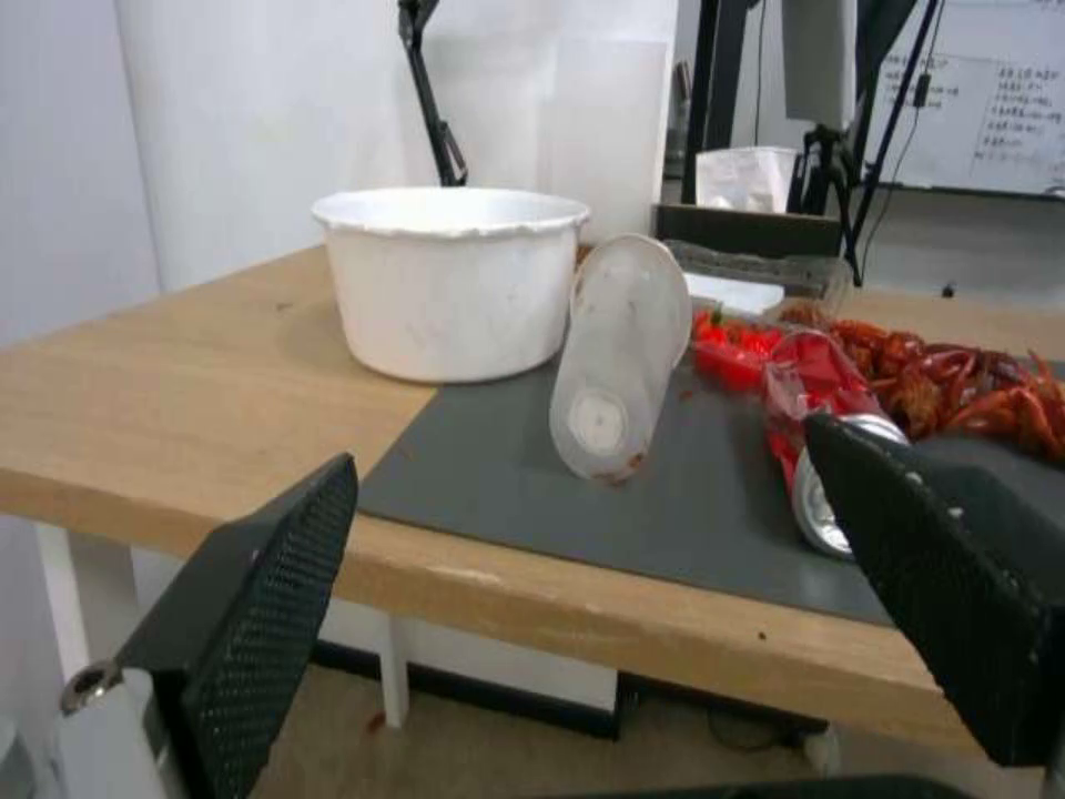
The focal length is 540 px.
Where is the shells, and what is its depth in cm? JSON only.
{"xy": [943, 377], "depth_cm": 39.4}
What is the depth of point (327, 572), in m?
0.102
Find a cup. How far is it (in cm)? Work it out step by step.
Location: (621, 354)
Endpoints: (597, 477), (648, 236)
Span in the image = √((648 − 597)² + (477 − 236)²) = 246 px
Actual span ≈ 14.7 cm
Distance = focal length × actual span ÷ span in the image = 540 × 14.7 ÷ 246 = 32.3 cm
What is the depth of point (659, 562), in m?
0.253
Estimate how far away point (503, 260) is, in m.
0.374
